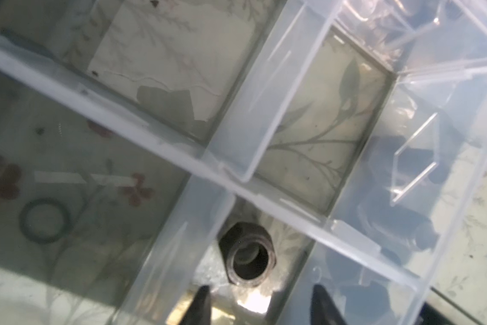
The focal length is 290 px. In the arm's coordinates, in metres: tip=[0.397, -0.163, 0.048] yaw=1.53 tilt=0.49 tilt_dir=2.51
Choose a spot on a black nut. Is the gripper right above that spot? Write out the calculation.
Black nut: pixel (246, 246)
Spot straight below the gripper: (241, 271)
Offset right in the image ≈ 0.004 m
Offset up in the image ≈ 0.007 m
Image right, in the arm's axes = (cos(yaw), sin(yaw)) = (cos(1.53), sin(1.53)) = (0.041, 0.999)
Image up, in the arm's axes = (-sin(yaw), cos(yaw)) = (-0.999, 0.041)
Move = offset right × image right + offset up × image up = 0.004 × (0.041, 0.999) + 0.007 × (-0.999, 0.041) = (-0.007, 0.004) m
Goal = tip + move = (0.397, -0.163) + (-0.007, 0.004) = (0.390, -0.159) m
Distance to move = √((-0.007)² + 0.004²) = 0.008 m
Lined up (within 0.02 m)? 0.008 < 0.02, so yes
